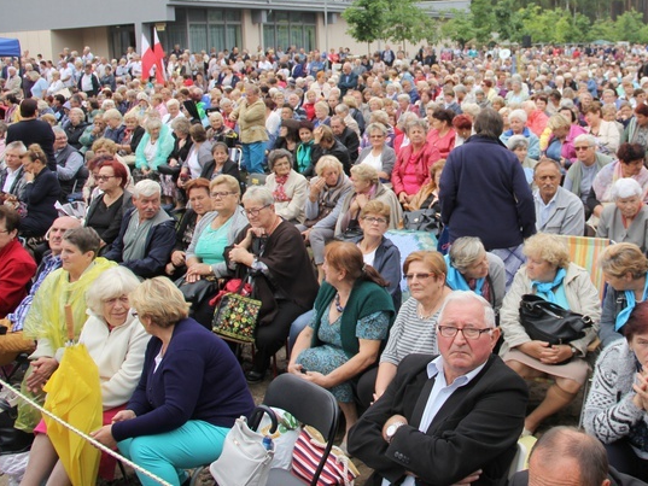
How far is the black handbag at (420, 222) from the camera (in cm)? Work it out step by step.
Edge pixels: (403, 224), (442, 224)
Physical size ~ 32.2 cm
Size in the image = 442 - 403 = 39 px
Focal length ~ 760 px
Distance = focal length * physical size / size in the image = 760 * 32.2 / 39 = 627.5 cm
